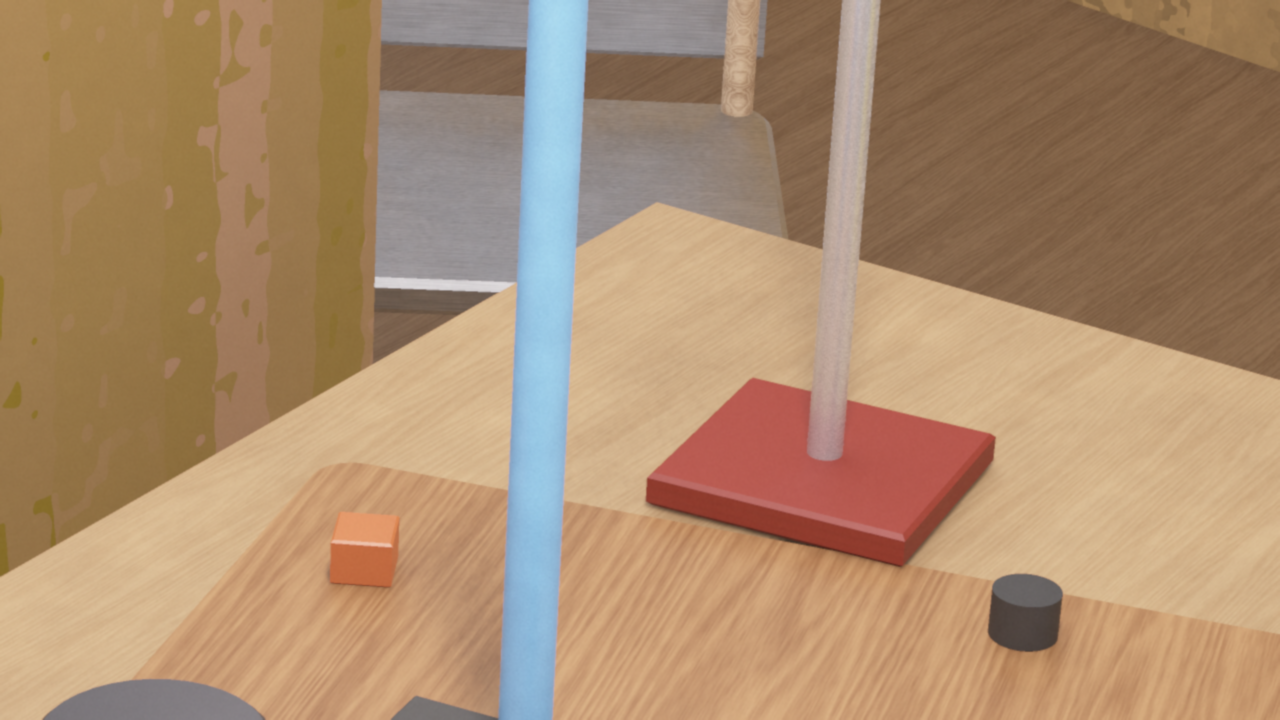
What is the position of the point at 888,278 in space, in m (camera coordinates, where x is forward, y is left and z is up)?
(1.801, -0.118, 0.039)

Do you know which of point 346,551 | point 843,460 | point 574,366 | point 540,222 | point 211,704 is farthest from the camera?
point 574,366

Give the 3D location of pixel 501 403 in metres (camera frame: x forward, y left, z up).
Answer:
(1.654, 0.060, -0.019)

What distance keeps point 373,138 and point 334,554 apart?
1.688 feet

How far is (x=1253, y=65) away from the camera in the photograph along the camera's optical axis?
4.862m

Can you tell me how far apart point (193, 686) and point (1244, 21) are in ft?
12.586

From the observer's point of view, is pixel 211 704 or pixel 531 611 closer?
pixel 211 704

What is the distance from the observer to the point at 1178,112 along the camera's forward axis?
15.396ft

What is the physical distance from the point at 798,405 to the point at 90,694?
52.8 centimetres

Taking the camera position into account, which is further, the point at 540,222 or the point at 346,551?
the point at 346,551

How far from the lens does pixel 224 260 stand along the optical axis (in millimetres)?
1878

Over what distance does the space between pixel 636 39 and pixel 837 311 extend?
1.770 metres

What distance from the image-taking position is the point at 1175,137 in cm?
461.4

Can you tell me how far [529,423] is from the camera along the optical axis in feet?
4.198

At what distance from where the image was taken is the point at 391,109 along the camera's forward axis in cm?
329.3

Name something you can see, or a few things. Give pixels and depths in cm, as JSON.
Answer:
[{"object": "cap", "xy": [1025, 612], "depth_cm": 146.6}]

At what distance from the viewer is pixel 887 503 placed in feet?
5.086

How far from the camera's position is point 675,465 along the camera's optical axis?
5.156ft
